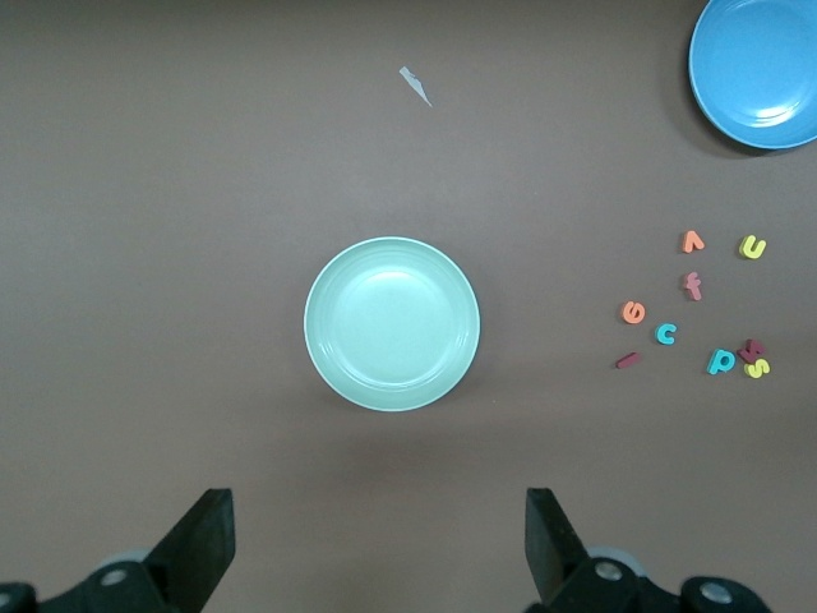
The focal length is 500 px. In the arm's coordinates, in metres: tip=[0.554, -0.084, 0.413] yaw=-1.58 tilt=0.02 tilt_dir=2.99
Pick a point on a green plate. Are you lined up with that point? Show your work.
Green plate: at (392, 325)
Where the gripper would land: (405, 326)
Offset right in the picture: about -0.015 m
Offset up in the picture: about 0.003 m
Picture right, in the arm's axes = (cos(yaw), sin(yaw)) = (cos(-1.58), sin(-1.58)) = (-0.009, -1.000)
Picture up, in the arm's axes = (-sin(yaw), cos(yaw)) = (1.000, -0.009)
Move = offset right * picture right + offset up * picture up = -0.015 * (-0.009, -1.000) + 0.003 * (1.000, -0.009) = (0.003, 0.015) m
Goal = tip + move = (0.554, -0.084) + (0.003, 0.015) = (0.557, -0.069) m
Distance to move = sqrt(0.003^2 + 0.015^2) = 0.015 m
Lined up (within 0.02 m)? 0.015 < 0.02, so yes
